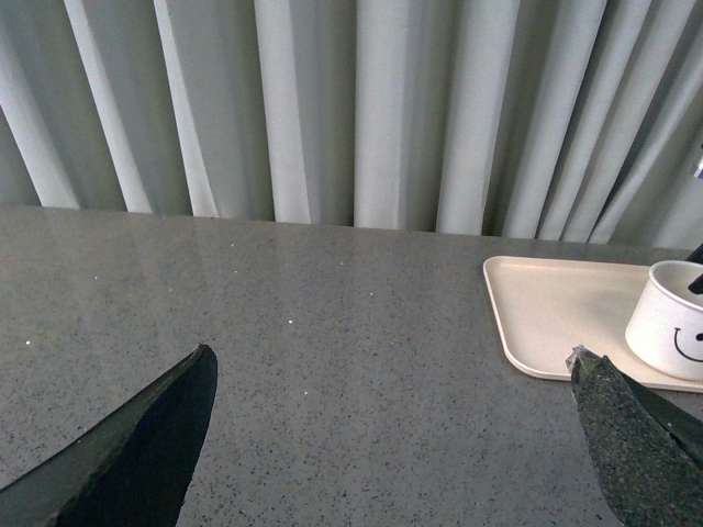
When the point at (212, 469) and the point at (685, 48) are compared by camera distance, the farther is the point at (685, 48).
The camera sees the point at (246, 475) at a depth of 34.2 centimeters.
The point at (28, 251) and the point at (110, 430) differ in depth, and the closer of them is the point at (110, 430).
The distance from the camera to the point at (625, 74) is 54.5 centimeters.
The point at (598, 179) is at a depth of 62.3 centimeters.
